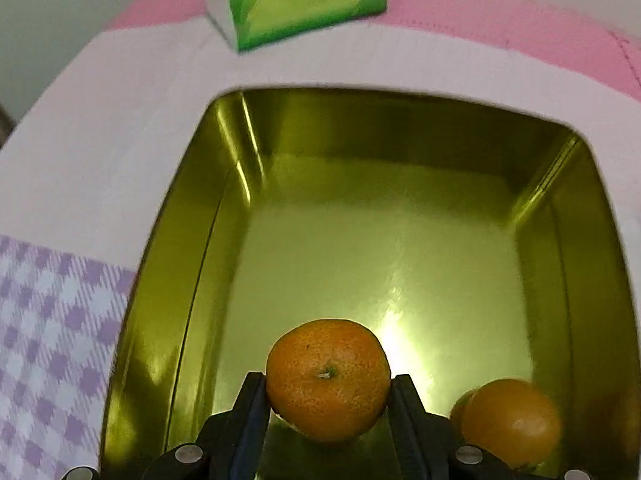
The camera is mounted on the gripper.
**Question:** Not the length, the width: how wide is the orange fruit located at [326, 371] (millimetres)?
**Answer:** It's about 39 millimetres across.

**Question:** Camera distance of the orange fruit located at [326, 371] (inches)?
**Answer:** Maybe 4 inches.

